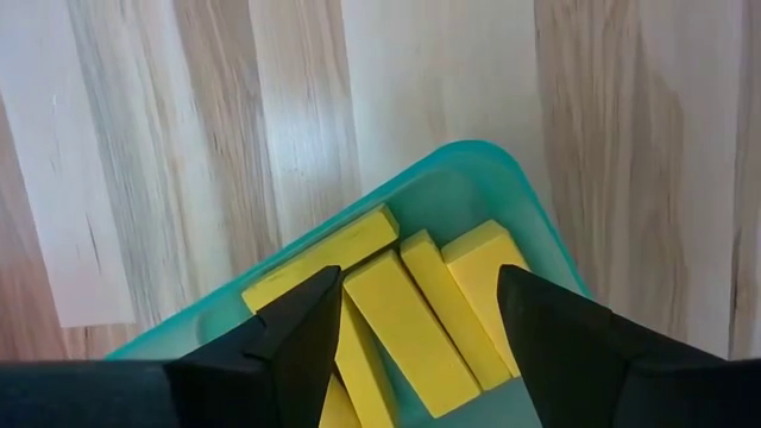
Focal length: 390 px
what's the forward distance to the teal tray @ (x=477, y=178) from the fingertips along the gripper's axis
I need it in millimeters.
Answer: 86
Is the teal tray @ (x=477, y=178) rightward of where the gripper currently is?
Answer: yes
